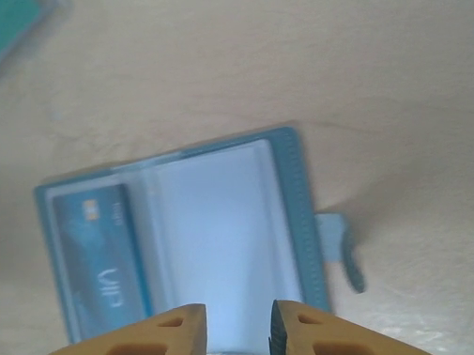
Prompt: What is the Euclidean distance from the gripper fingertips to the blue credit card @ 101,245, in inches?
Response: 5.3 inches

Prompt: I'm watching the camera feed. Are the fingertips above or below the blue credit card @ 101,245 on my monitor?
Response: below

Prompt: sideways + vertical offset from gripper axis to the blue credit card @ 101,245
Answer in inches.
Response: 3.1 inches to the left, 1.9 inches down

